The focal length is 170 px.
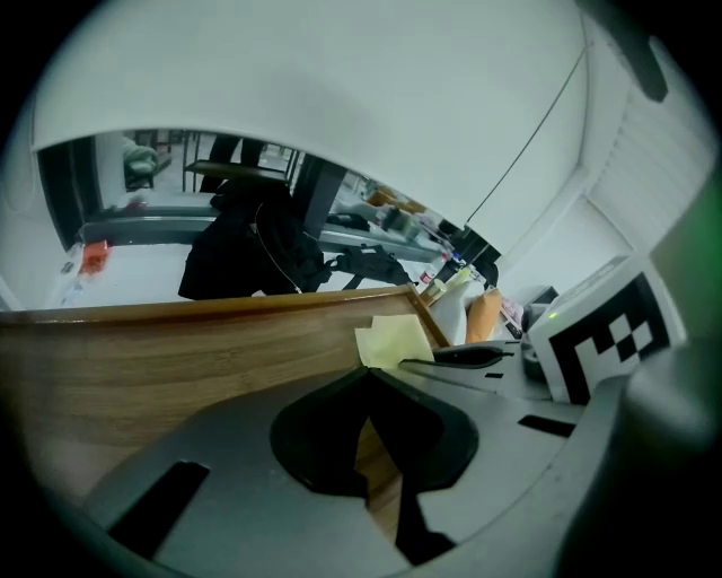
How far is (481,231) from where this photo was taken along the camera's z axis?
1049 millimetres

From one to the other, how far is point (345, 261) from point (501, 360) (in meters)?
0.641

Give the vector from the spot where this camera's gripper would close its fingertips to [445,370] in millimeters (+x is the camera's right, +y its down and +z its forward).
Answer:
(50, 9, 0)

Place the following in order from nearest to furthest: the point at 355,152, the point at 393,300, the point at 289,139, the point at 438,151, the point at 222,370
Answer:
1. the point at 222,370
2. the point at 393,300
3. the point at 289,139
4. the point at 355,152
5. the point at 438,151

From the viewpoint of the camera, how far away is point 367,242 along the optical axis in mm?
845

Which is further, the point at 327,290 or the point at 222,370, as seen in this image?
the point at 327,290

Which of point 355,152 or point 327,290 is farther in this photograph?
point 327,290

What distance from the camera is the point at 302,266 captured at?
1.719ft

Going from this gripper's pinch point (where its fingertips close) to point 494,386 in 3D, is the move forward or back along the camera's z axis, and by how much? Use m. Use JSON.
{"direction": "back", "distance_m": 0.037}

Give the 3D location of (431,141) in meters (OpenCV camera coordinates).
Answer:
(0.207, -0.448, 0.418)

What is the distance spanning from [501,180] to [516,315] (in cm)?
128.0

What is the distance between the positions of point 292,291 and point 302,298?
360 mm

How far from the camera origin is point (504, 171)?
25.69 inches

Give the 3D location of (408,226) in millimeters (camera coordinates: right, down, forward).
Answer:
(360, -485, 1339)

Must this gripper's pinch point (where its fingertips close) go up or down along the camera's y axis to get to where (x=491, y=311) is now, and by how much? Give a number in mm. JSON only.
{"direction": "down", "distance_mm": 87}

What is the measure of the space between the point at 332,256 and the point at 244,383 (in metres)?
0.638

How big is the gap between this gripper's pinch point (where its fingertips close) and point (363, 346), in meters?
0.052

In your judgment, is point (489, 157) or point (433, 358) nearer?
point (433, 358)

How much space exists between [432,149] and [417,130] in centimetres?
9.4

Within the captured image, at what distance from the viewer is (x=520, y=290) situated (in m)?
2.097

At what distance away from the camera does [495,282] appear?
1.669 meters

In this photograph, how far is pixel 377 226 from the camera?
1201 millimetres

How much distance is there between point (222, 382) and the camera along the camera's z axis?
87 millimetres

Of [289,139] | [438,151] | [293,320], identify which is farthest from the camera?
[438,151]

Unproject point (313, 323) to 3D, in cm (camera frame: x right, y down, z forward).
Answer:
(-4.8, 3.6, 15.2)

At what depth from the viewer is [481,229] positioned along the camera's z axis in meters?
1.024

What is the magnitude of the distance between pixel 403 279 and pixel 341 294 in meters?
0.664
